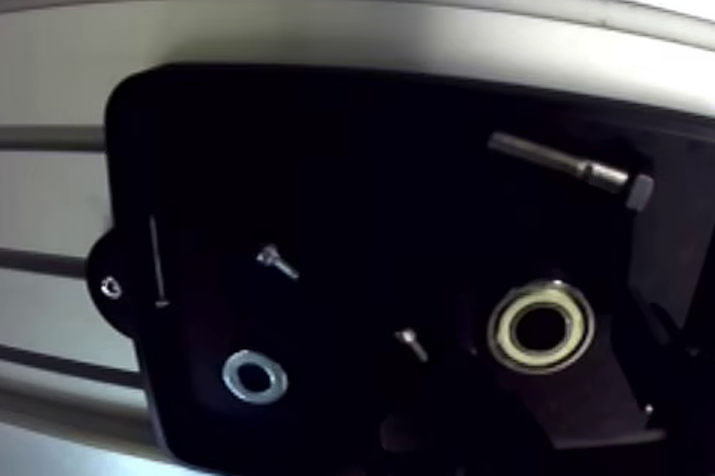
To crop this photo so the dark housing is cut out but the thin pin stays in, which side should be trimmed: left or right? Right
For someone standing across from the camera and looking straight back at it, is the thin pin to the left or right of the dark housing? Right
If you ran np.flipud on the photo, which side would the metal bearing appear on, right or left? Right
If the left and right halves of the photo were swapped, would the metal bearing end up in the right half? No
